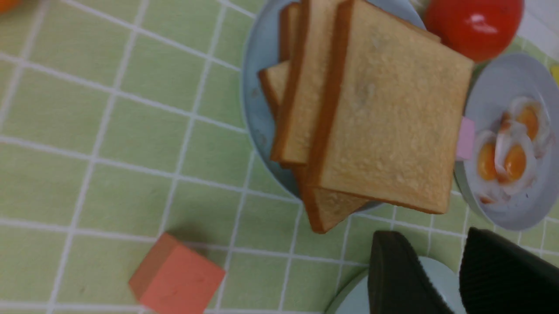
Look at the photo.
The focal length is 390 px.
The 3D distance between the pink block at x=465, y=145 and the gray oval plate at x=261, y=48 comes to 198 mm.
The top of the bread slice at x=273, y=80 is 36 mm above the table.
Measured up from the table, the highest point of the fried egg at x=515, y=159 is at 21 mm.
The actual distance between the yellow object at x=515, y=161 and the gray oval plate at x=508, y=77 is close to 96 mm.
